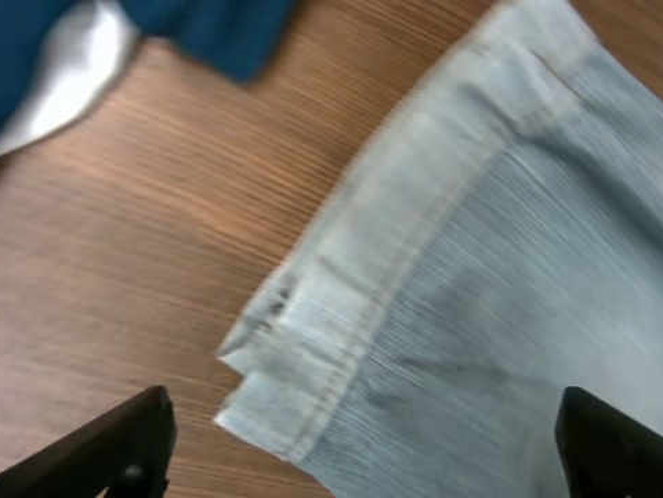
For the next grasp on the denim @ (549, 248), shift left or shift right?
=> Right
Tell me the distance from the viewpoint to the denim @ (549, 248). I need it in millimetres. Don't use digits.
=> Two hundred seven millimetres
